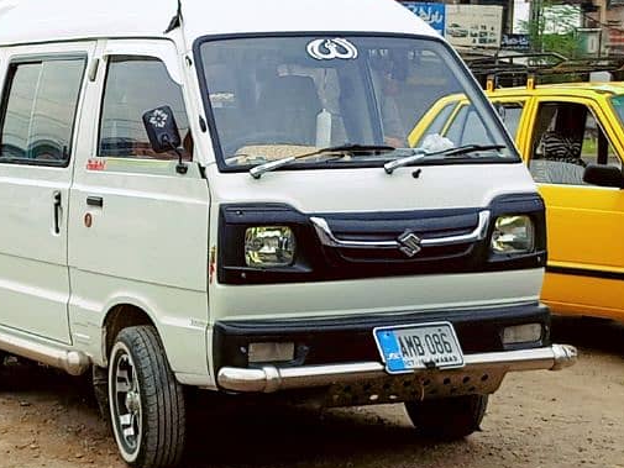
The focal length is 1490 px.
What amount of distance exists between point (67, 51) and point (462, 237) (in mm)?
2442

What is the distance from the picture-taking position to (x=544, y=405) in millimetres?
8745

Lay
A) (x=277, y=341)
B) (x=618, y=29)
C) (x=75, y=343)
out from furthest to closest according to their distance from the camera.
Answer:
(x=618, y=29) → (x=75, y=343) → (x=277, y=341)

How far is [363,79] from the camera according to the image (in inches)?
282

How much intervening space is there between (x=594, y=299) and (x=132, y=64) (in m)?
4.01

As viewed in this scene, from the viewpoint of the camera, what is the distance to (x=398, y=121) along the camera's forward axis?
7.13 metres

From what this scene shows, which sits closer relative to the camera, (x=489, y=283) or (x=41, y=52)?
(x=489, y=283)

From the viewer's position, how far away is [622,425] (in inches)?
322

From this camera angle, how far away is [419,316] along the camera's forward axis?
21.9 ft

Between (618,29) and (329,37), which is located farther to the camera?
(618,29)

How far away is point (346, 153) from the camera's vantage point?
6811 millimetres

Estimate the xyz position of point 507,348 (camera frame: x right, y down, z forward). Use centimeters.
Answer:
(90, 53, 689)

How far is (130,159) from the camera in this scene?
711 centimetres

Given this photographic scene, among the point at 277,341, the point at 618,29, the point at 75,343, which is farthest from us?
the point at 618,29

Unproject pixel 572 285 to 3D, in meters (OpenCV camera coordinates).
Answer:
(1.75, 0.35, 10.03)

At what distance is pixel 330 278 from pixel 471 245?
72 centimetres

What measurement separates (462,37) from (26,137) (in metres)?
46.6

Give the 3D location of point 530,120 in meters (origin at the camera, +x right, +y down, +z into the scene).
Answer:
(1.53, -0.80, 10.50)

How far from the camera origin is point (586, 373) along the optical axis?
386 inches

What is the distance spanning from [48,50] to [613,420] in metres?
3.71

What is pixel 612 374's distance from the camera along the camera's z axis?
384 inches

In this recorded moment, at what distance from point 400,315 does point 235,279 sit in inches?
31.7

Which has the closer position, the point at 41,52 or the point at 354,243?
the point at 354,243
